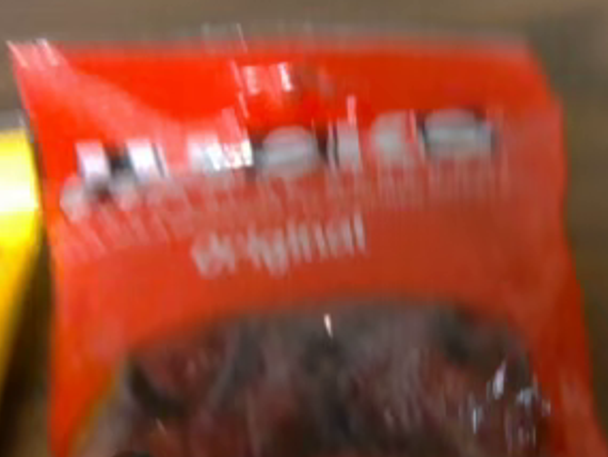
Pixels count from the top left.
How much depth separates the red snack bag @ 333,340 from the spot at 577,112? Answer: 5.5 cm
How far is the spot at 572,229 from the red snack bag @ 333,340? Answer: 7.1 cm
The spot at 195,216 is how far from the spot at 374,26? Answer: 9.1 cm
